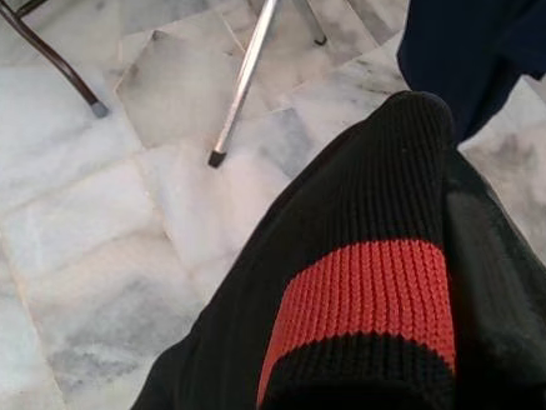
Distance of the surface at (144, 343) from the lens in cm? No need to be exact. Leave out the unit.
86
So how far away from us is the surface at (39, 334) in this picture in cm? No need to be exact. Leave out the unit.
86
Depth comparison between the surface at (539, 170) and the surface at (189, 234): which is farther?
surface at (539, 170)
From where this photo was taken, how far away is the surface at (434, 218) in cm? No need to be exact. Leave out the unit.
6
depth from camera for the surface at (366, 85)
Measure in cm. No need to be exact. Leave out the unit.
120
